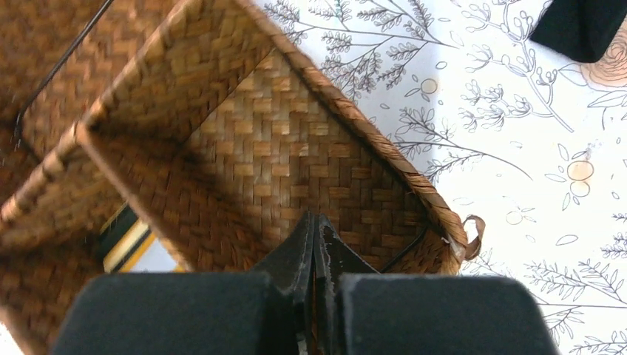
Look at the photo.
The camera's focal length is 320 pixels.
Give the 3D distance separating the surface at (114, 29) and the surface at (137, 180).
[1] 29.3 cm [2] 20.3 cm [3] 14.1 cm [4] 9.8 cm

3

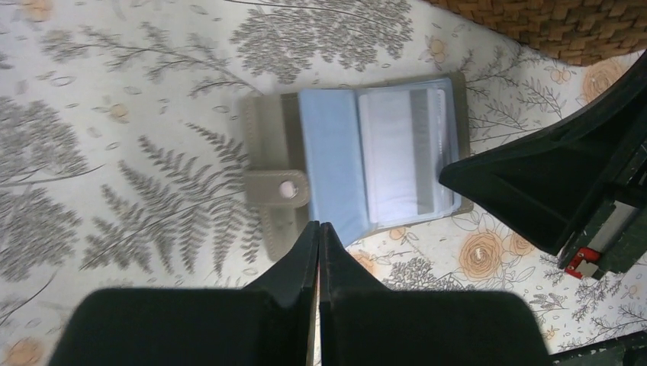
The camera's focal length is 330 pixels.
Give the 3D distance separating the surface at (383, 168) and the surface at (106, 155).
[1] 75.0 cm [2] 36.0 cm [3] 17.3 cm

3

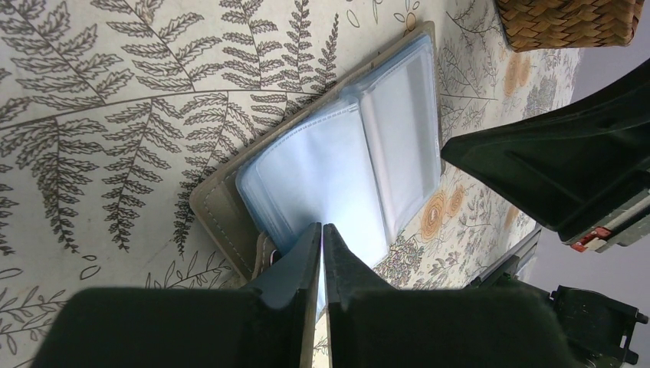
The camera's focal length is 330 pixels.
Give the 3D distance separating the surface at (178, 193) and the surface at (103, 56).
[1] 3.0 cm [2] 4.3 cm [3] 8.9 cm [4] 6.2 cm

2

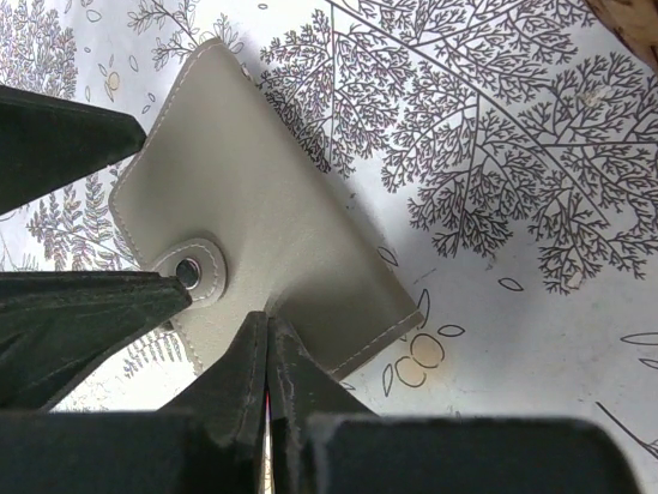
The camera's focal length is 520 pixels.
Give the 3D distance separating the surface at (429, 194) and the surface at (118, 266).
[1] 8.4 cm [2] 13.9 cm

2

